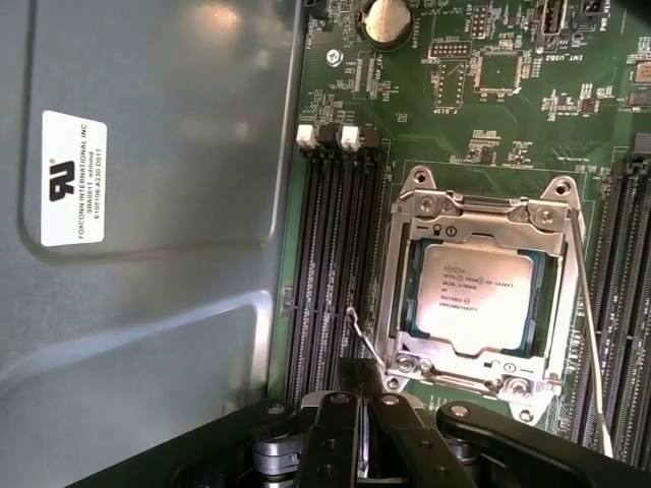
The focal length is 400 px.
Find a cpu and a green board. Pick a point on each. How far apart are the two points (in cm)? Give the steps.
Cpu: at (473, 301), depth ≈ 16.3 cm
Green board: at (427, 122), depth ≈ 17.3 cm
Offset across the image ≈ 7.8 cm
Depth offset = 17.3 - 16.3 = 1.0 cm
Straight-line distance = √(offset across the image² + depth offset²) = √(7.8² + 1.0²) = 7.9 cm
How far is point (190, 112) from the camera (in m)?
0.129
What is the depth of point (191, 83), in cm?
12.7
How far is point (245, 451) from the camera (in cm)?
9.8
